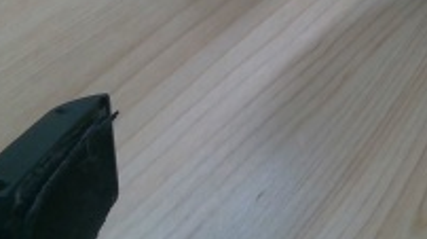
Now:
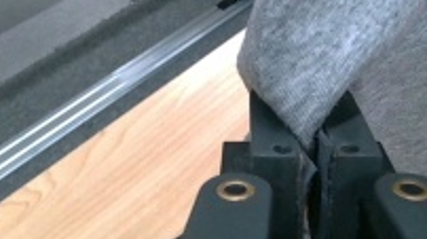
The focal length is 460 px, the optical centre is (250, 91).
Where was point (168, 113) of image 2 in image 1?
out of view
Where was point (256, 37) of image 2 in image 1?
out of view
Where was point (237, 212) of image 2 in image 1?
on the gripper
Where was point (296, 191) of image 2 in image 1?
on the gripper
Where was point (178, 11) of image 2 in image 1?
out of view
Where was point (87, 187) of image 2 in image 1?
out of view
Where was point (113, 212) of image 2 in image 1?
out of view
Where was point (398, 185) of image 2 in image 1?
on the gripper
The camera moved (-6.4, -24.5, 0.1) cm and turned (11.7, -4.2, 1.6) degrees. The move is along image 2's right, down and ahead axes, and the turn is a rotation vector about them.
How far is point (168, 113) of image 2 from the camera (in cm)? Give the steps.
Match in image 1: out of view, so can't triangulate
Estimated depth ≈ 42.3 cm
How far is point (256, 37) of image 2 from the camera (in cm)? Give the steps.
Match in image 1: out of view, so can't triangulate
Estimated depth ≈ 9.8 cm
